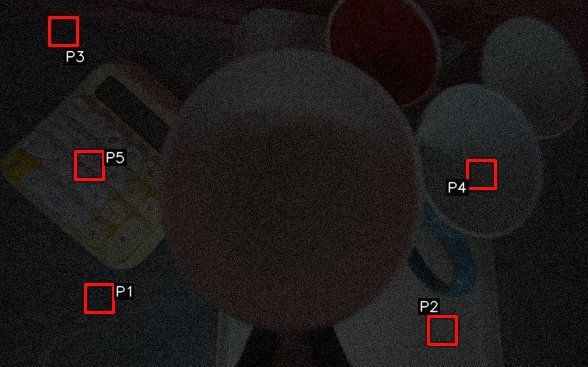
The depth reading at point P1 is 17.3 cm.
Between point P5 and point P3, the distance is 13.7 cm.
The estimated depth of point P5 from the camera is 16.3 cm.
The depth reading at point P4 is 14.2 cm.
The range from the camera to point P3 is 19.5 cm.
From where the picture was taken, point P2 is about 20.8 cm away.
